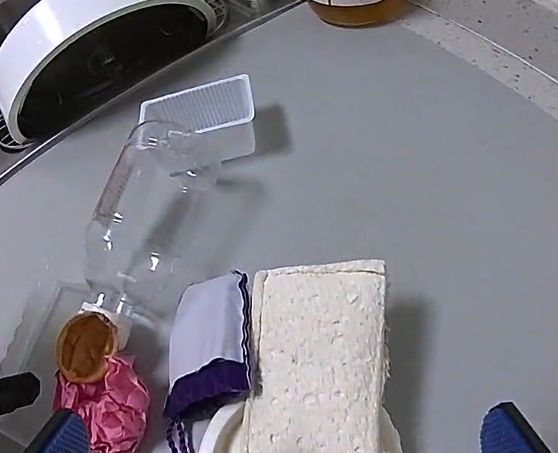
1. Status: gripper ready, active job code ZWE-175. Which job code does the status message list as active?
The active job code is ZWE-175.
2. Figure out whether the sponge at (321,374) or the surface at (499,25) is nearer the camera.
the sponge at (321,374)
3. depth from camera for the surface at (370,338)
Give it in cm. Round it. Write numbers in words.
nineteen centimetres
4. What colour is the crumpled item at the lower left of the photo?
The crumpled item is pink.
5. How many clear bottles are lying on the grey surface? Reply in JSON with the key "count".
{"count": 1}
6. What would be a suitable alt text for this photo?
A clear bottle, a small drawstring pouch, a cream-coloured spongy block and other small items lie on a grey surface.
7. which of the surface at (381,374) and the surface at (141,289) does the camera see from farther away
the surface at (141,289)
